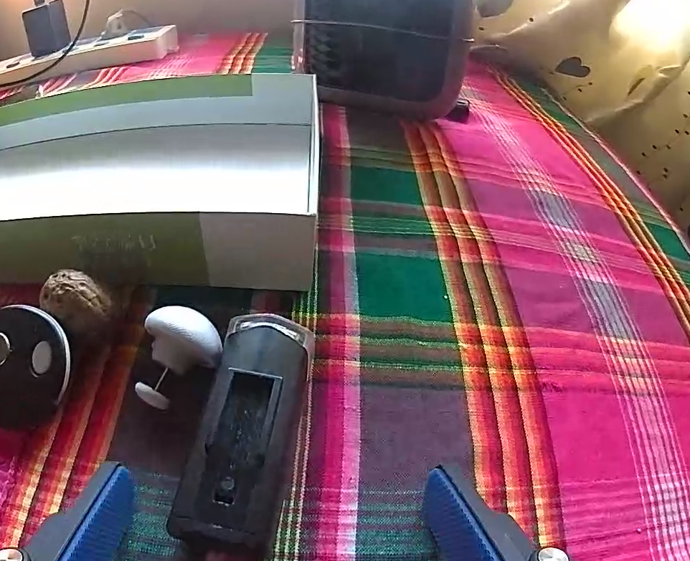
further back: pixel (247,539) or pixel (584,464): pixel (584,464)
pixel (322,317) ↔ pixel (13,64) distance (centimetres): 50.9
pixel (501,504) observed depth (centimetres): 11.4
